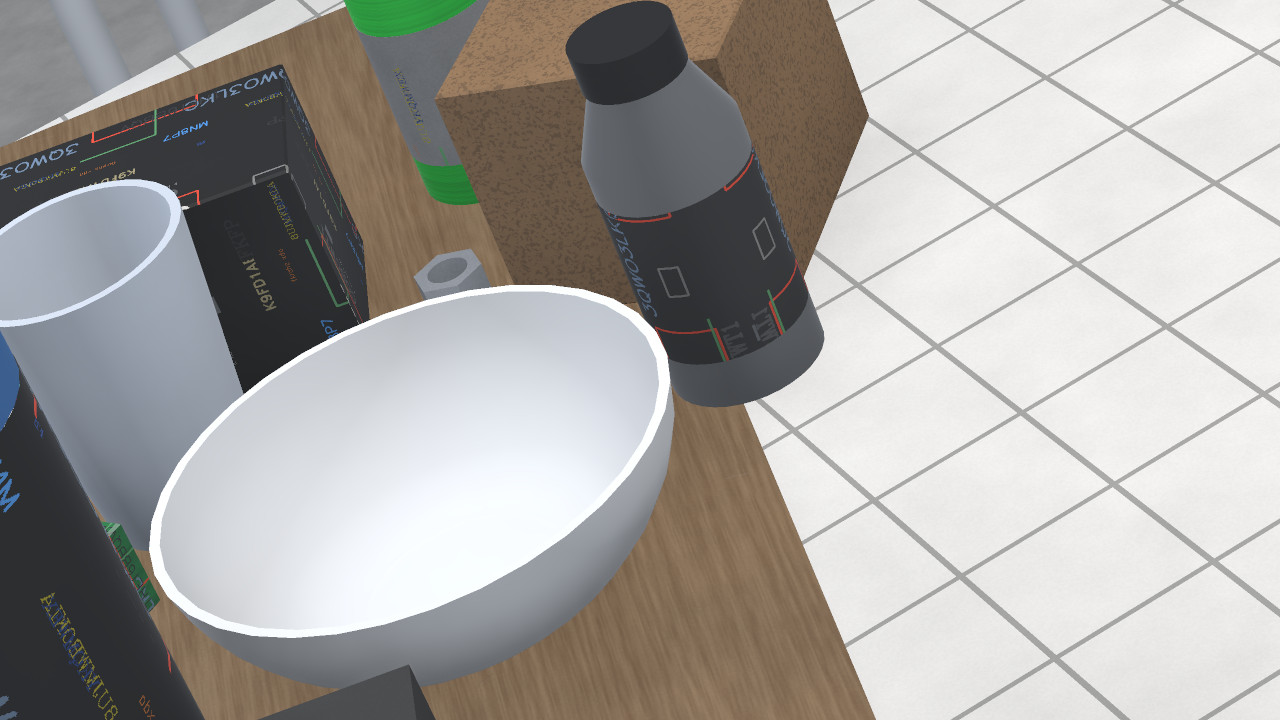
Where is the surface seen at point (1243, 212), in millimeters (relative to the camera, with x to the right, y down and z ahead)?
(165, -40, 1037)

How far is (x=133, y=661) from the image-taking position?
887mm

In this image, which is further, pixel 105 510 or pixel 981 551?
pixel 105 510

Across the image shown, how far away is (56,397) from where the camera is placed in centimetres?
104.5

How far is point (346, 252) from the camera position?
114.7cm

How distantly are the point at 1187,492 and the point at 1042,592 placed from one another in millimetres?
46

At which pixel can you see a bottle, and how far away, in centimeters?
(690,211), 100.8 centimeters

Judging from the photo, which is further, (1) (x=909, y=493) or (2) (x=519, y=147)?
(2) (x=519, y=147)

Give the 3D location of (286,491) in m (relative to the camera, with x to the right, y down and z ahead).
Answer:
(-0.097, 0.036, 1.038)

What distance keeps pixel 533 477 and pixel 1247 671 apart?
0.233 metres

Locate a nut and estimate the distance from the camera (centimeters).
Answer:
[451,275], 114.3 centimeters

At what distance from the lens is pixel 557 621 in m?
0.956

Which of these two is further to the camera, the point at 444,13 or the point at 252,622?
the point at 444,13

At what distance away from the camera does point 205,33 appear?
2950 millimetres

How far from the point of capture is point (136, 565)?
3.449ft

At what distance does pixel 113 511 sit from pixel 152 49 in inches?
86.26

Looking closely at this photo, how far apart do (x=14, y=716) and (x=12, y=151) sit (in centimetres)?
49.4

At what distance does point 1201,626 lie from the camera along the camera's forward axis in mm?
901

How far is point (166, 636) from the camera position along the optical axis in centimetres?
104.5
